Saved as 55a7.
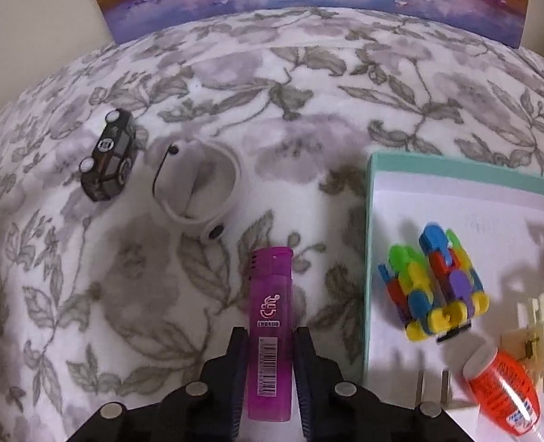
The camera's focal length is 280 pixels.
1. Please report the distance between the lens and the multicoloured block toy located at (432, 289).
4 inches
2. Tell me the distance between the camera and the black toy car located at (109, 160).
6 inches
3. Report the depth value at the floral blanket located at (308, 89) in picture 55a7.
8 inches
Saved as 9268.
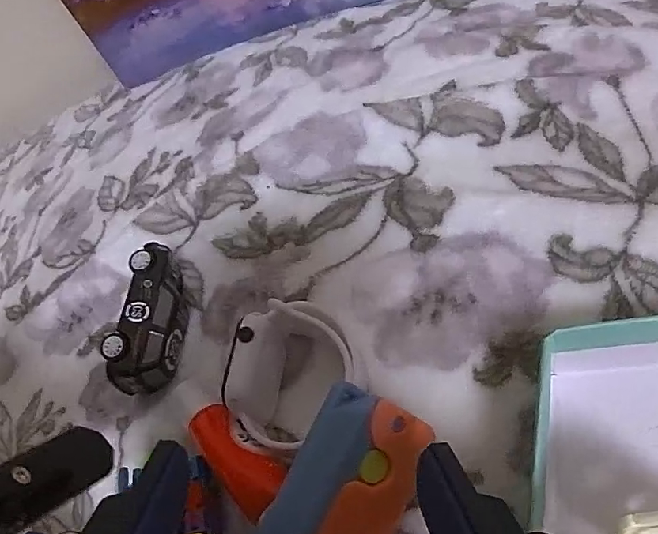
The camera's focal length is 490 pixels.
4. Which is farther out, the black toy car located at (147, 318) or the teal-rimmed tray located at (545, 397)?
the black toy car
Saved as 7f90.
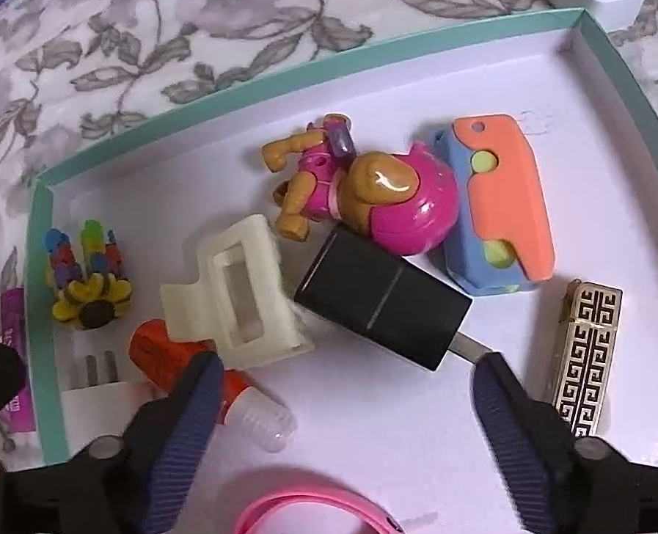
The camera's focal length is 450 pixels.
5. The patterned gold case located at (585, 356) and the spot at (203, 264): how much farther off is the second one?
1 inch
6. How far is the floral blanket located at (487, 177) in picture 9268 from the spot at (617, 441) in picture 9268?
5 inches
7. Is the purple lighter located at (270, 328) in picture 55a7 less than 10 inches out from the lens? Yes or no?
yes
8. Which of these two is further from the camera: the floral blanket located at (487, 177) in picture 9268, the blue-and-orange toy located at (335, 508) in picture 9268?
the floral blanket
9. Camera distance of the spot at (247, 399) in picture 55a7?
4 inches
